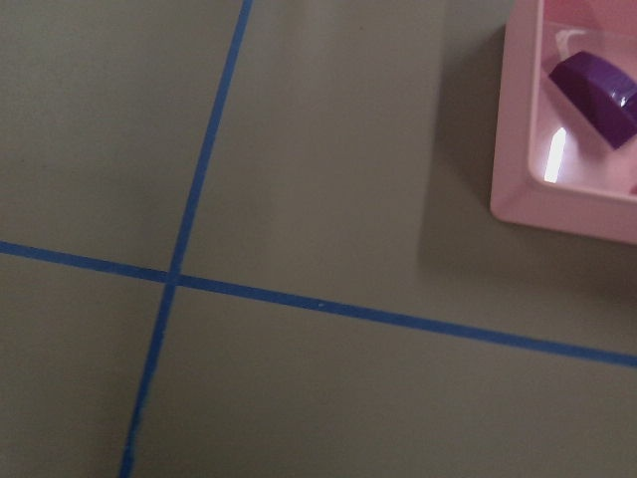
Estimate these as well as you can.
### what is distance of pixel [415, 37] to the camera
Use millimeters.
464

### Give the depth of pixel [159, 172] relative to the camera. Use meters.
0.422

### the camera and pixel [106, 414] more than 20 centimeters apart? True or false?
true

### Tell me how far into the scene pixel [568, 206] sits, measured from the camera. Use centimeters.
34.7

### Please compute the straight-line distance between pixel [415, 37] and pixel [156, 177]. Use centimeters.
28.8

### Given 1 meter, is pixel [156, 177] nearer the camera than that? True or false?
true

